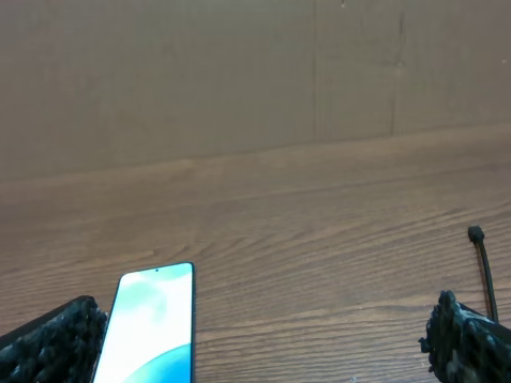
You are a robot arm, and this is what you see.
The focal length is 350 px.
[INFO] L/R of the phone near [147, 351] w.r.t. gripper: left
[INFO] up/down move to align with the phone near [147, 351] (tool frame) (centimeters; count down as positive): 16.3
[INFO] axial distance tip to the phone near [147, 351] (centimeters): 12.2
